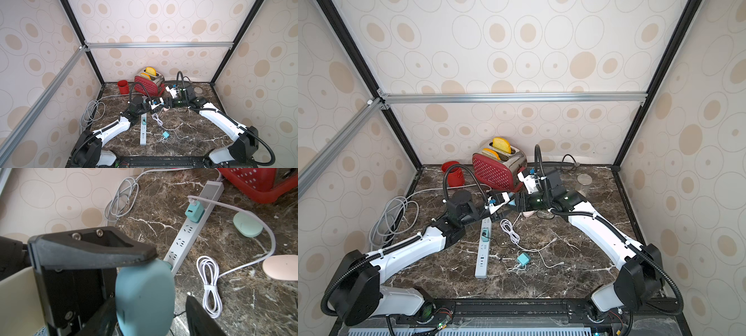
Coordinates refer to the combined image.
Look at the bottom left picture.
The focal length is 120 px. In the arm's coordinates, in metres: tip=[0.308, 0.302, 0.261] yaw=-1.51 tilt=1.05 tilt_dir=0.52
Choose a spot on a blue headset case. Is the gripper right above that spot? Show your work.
Blue headset case: pixel (144, 299)
Spot straight below the gripper: (216, 297)
Error right in the image ≈ 0.011 m, ignoring height (the point only appears left of the landing spot because of the viewpoint)
Error up in the image ≈ 0.003 m
Image right, in the arm's axes = (cos(yaw), sin(yaw)) = (cos(-1.51), sin(-1.51)) = (0.061, -0.998)
Image up, in the arm's axes = (-sin(yaw), cos(yaw)) = (0.998, 0.061)
Move = error right × image right + error up × image up = 0.011 × (0.061, -0.998) + 0.003 × (0.998, 0.061) = (0.004, -0.011) m
Target = tip + move = (0.308, 0.302) + (0.004, -0.011) = (0.312, 0.291) m
Length of the move = √(0.004² + (-0.011)²) = 0.012 m
Lined up (within 0.02 m)? 0.012 < 0.02, so yes
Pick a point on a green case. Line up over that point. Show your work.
Green case: pixel (247, 224)
Spot straight below the gripper: (216, 297)
Error right in the image ≈ 0.092 m
Error up in the image ≈ 0.136 m
Image right, in the arm's axes = (cos(yaw), sin(yaw)) = (cos(-1.51), sin(-1.51)) = (0.061, -0.998)
Image up, in the arm's axes = (-sin(yaw), cos(yaw)) = (0.998, 0.061)
Move = error right × image right + error up × image up = 0.092 × (0.061, -0.998) + 0.136 × (0.998, 0.061) = (0.141, -0.084) m
Target = tip + move = (0.308, 0.302) + (0.141, -0.084) = (0.449, 0.218) m
Length of the move = √(0.141² + (-0.084)²) = 0.164 m
Lined up already (within 0.02 m)? 0.164 ≥ 0.02, so no
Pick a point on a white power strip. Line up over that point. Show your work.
White power strip: pixel (198, 224)
Spot straight below the gripper: (216, 297)
Error right in the image ≈ -0.006 m
Error up in the image ≈ 0.167 m
Image right, in the arm's axes = (cos(yaw), sin(yaw)) = (cos(-1.51), sin(-1.51)) = (0.061, -0.998)
Image up, in the arm's axes = (-sin(yaw), cos(yaw)) = (0.998, 0.061)
Move = error right × image right + error up × image up = -0.006 × (0.061, -0.998) + 0.167 × (0.998, 0.061) = (0.166, 0.016) m
Target = tip + move = (0.308, 0.302) + (0.166, 0.016) = (0.474, 0.318) m
Length of the move = √(0.166² + 0.016²) = 0.167 m
Lined up already (within 0.02 m)? 0.167 ≥ 0.02, so no
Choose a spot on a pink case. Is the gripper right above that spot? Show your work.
Pink case: pixel (288, 267)
Spot straight below the gripper: (216, 297)
Error right in the image ≈ 0.125 m
Error up in the image ≈ 0.047 m
Image right, in the arm's axes = (cos(yaw), sin(yaw)) = (cos(-1.51), sin(-1.51)) = (0.061, -0.998)
Image up, in the arm's axes = (-sin(yaw), cos(yaw)) = (0.998, 0.061)
Move = error right × image right + error up × image up = 0.125 × (0.061, -0.998) + 0.047 × (0.998, 0.061) = (0.055, -0.122) m
Target = tip + move = (0.308, 0.302) + (0.055, -0.122) = (0.363, 0.180) m
Length of the move = √(0.055² + (-0.122)²) = 0.134 m
Lined up (within 0.02 m)? 0.134 ≥ 0.02, so no
